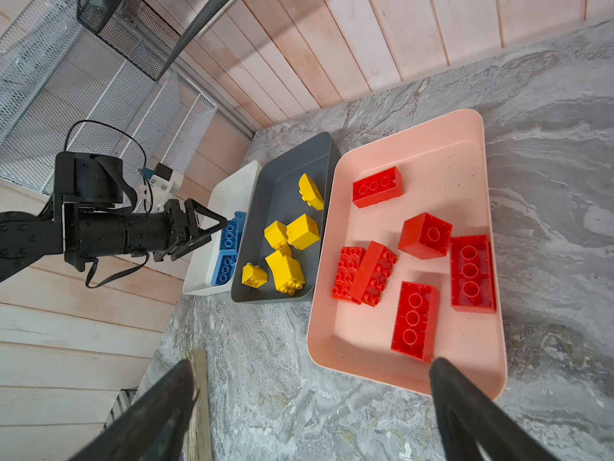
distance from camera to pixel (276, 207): 51.7 centimeters.
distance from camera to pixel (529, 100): 27.7 centimeters.
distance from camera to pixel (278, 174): 54.5 centimeters.
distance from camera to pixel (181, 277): 72.8 centimeters.
